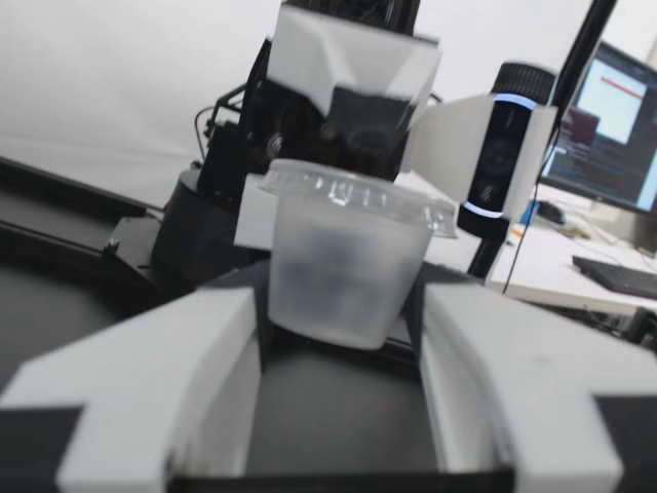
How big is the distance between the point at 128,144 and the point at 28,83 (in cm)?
13.3

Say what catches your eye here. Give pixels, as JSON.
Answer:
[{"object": "frosted cup", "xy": [348, 270]}]

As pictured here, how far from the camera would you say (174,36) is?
0.815 meters

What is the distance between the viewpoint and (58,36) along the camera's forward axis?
0.756m

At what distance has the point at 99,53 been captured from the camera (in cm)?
78.3

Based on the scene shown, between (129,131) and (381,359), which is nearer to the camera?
(381,359)

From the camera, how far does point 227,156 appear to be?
1.748 feet

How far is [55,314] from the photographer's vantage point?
1.495 feet

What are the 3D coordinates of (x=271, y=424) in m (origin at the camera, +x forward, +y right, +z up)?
(0.438, -0.052, -0.122)

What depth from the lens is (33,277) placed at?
0.490 meters

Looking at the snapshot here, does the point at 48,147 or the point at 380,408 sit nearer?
the point at 380,408

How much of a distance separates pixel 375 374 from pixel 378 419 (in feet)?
0.234

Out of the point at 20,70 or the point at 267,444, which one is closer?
the point at 267,444

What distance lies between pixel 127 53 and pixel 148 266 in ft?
1.262

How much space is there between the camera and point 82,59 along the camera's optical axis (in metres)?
0.778

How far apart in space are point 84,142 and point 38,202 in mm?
204

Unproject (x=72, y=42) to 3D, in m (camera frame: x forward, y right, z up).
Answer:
(0.765, -0.323, 0.235)

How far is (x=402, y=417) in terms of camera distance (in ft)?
1.676
